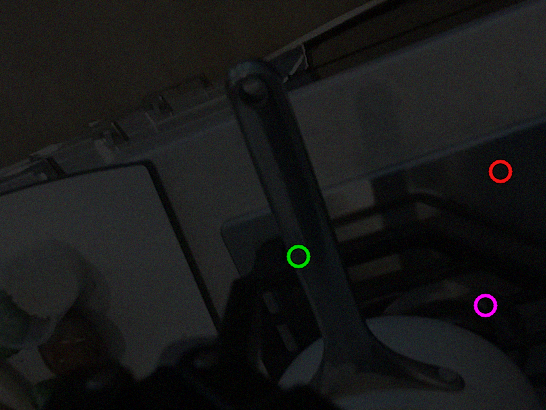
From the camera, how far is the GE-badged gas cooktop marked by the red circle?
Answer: 398 mm
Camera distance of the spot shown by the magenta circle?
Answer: 399 mm
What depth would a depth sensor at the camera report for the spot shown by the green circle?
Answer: 262 mm
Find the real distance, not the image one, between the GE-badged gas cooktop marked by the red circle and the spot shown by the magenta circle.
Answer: 92 mm
